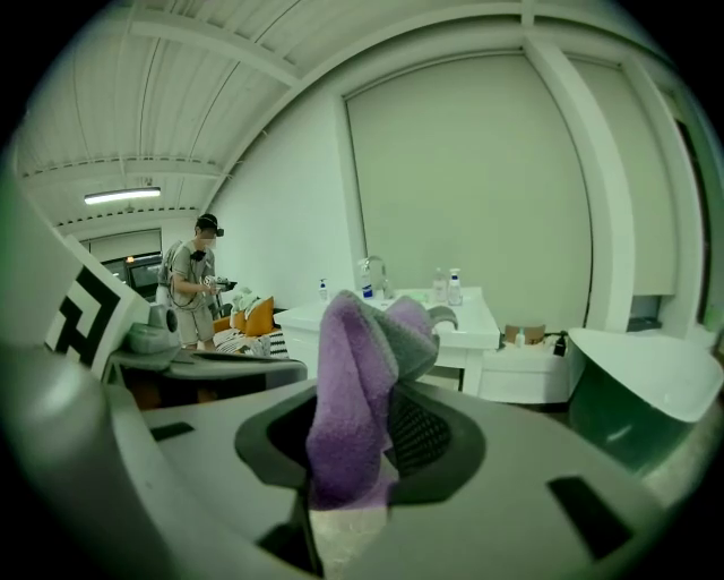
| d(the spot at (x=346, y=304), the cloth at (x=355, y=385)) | 1.6in. |
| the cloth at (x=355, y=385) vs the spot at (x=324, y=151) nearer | The cloth at (x=355, y=385). |
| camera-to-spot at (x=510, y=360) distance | 29.2in. |
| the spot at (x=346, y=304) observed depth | 3.5in. |
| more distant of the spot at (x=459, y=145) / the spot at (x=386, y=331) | The spot at (x=459, y=145). |
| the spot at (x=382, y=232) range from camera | 46.1in. |
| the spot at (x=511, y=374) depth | 29.3in. |
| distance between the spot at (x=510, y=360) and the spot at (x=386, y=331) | 43.1in. |
